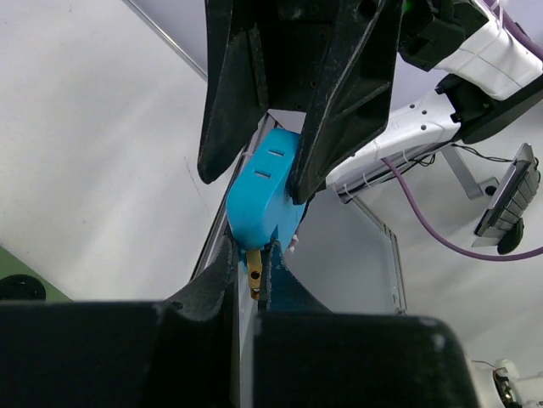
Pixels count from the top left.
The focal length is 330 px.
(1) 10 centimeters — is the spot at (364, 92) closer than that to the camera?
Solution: Nope.
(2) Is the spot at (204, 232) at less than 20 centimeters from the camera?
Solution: Nope.
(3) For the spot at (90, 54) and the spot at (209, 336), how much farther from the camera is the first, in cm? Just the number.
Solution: 41.9
